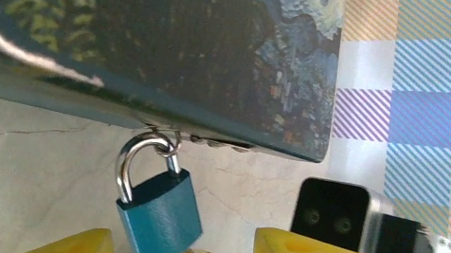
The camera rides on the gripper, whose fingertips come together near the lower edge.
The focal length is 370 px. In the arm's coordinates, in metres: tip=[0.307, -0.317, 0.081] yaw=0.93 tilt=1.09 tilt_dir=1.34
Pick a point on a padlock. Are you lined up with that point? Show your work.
Padlock: at (159, 216)
Going straight down, the gripper lands at: (24, 207)
Offset right in the picture: about 0.012 m
Offset up in the picture: about 0.002 m
Picture right, in the arm's axes = (cos(yaw), sin(yaw)) = (cos(0.93), sin(0.93)) = (0.598, 0.802)
Picture up, in the arm's axes = (-sin(yaw), cos(yaw)) = (-0.802, 0.598)
Move = offset right * picture right + offset up * picture up = 0.012 * (0.598, 0.802) + 0.002 * (-0.802, 0.598) = (0.006, 0.011) m
Goal = tip + move = (0.307, -0.317) + (0.006, 0.011) = (0.313, -0.306) m
Length of the move = sqrt(0.006^2 + 0.011^2) = 0.013 m
Lined up (within 0.02 m)? 0.013 < 0.02, so yes
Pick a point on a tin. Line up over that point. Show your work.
Tin: at (195, 3)
Going straight down, the gripper lands at: (24, 207)
Offset right in the picture: about -0.023 m, after correcting for the viewing angle (in raw pixels, the point is right of the landing spot)
Offset up in the picture: about 0.055 m
Picture right, in the arm's axes = (cos(yaw), sin(yaw)) = (cos(0.93), sin(0.93)) = (0.598, 0.802)
Picture up, in the arm's axes = (-sin(yaw), cos(yaw)) = (-0.802, 0.598)
Move = offset right * picture right + offset up * picture up = -0.023 * (0.598, 0.802) + 0.055 * (-0.802, 0.598) = (-0.058, 0.014) m
Goal = tip + move = (0.307, -0.317) + (-0.058, 0.014) = (0.249, -0.303) m
Length of the move = sqrt((-0.058)^2 + 0.014^2) = 0.060 m
Lined up already (within 0.02 m)? 0.060 >= 0.02, so no
